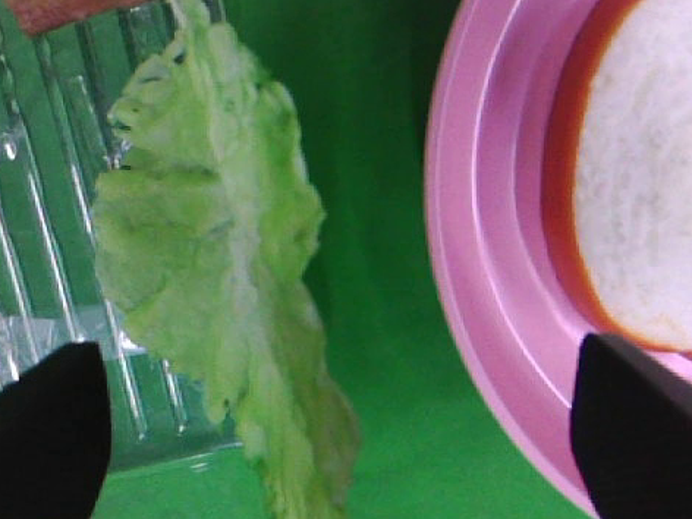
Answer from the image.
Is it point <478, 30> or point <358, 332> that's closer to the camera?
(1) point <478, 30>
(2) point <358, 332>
(1)

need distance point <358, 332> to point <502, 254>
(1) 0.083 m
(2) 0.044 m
(2)

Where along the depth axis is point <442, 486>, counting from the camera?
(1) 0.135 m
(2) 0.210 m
(2)

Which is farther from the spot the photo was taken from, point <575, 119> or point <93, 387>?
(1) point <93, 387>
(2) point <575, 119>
(2)

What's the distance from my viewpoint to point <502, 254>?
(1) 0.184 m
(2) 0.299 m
(1)

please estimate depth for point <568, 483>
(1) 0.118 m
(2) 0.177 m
(2)

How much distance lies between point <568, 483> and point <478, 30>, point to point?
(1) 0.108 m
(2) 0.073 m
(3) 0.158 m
(1)

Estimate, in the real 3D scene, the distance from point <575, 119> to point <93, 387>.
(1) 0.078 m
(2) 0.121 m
(2)

